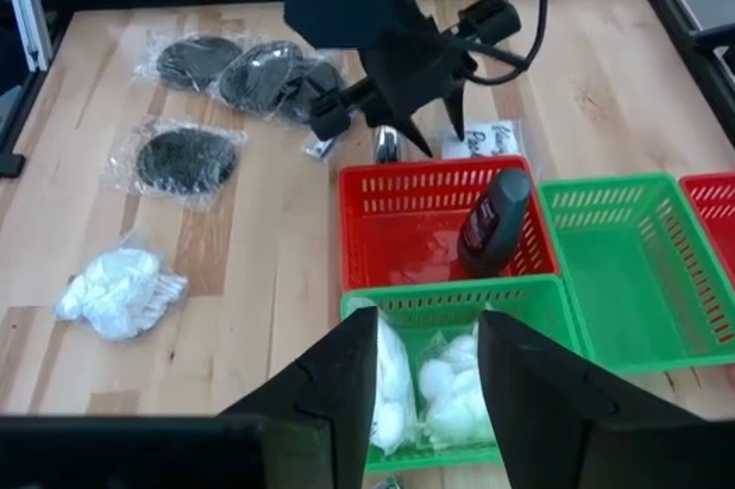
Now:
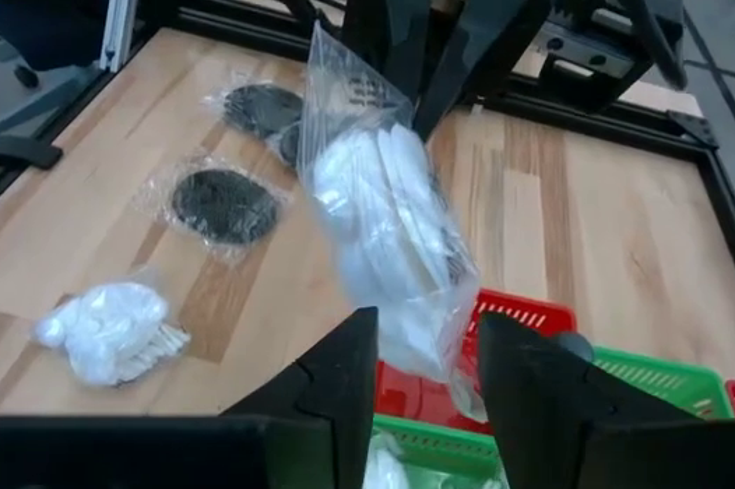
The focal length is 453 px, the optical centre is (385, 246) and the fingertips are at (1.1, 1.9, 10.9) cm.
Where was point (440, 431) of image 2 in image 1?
[434, 287]
